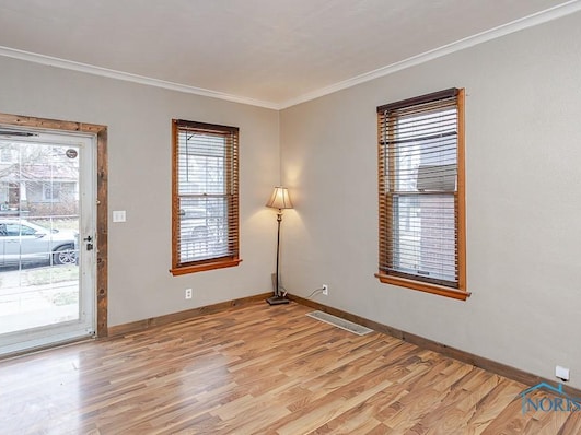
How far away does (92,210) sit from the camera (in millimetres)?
3710

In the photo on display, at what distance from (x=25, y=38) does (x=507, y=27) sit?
12.4ft

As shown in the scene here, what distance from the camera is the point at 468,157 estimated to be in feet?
10.1

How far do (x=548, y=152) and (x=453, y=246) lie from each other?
102cm

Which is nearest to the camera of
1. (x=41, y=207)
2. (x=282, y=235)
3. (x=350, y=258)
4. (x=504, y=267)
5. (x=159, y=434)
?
(x=159, y=434)

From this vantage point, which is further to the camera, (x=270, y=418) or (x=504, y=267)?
(x=504, y=267)

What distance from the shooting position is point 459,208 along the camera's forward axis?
314cm

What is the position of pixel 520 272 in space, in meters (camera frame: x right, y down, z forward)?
(1.75, 0.42, 2.81)

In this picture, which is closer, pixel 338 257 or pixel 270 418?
pixel 270 418

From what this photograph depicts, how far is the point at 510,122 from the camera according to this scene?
2819 mm

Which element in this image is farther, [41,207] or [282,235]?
[282,235]

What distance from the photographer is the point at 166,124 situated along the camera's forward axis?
411 cm

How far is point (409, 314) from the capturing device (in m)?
3.56

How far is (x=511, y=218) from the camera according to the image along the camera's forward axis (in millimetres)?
2841

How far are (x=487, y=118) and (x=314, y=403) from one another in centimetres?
255

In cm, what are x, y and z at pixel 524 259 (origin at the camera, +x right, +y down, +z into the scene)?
(177, 32, 278)

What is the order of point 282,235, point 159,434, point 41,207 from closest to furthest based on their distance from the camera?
point 159,434, point 41,207, point 282,235

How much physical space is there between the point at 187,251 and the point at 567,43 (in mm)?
3950

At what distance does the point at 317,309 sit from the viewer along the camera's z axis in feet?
15.0

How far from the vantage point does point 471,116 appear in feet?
9.98

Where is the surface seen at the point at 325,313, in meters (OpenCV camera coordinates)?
(0.43, 1.16, 4.47)

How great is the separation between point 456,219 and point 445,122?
85 cm

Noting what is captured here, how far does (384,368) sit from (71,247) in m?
3.18
